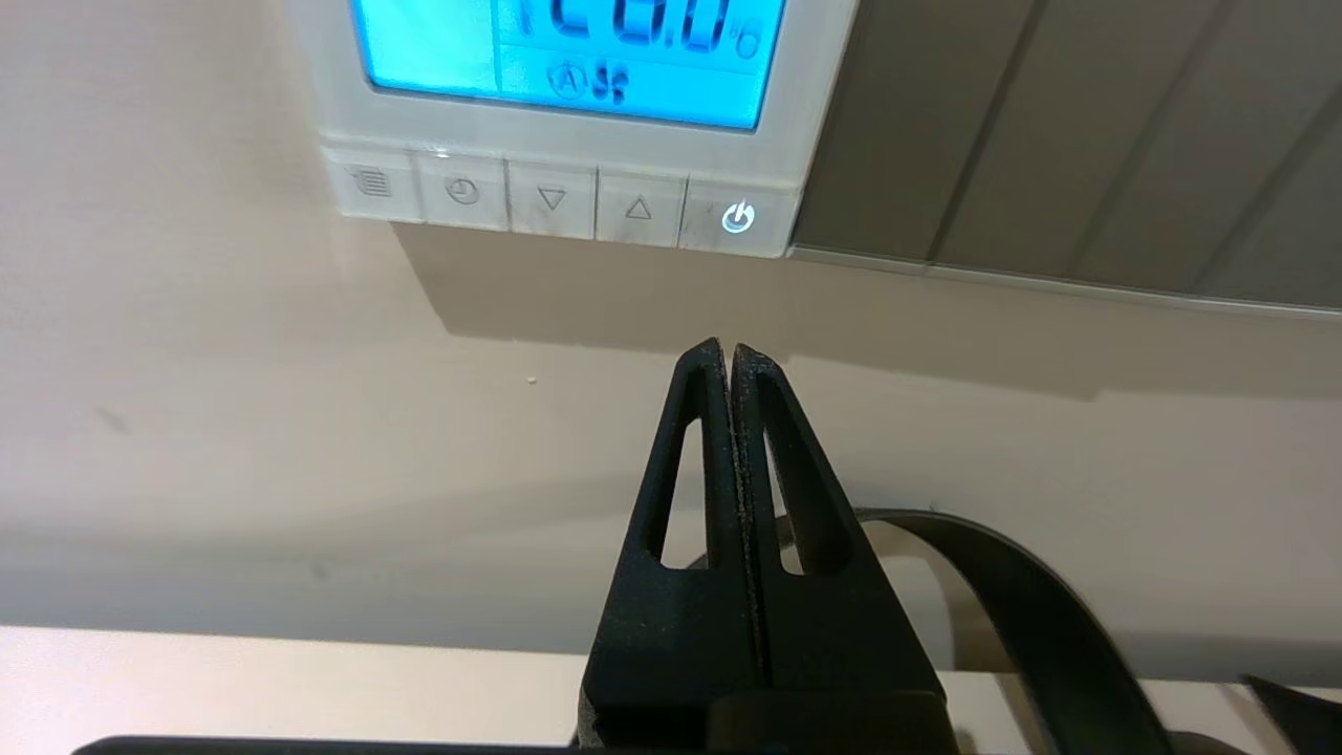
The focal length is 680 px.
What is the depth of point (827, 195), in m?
0.13
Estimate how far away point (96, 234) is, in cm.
14.9
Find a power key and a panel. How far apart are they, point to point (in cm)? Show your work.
Power key: at (739, 216), depth ≈ 12.6 cm
Panel: at (818, 104), depth ≈ 11.2 cm
Offset in the image plane ≈ 1.9 cm
Depth offset = 12.6 - 11.2 = 1.4 cm
Distance = √(offset in the image plane² + depth offset²) = √(1.9² + 1.4²) = 2.4 cm
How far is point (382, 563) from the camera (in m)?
0.25
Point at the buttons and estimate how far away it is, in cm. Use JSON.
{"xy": [552, 197], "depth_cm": 12.3}
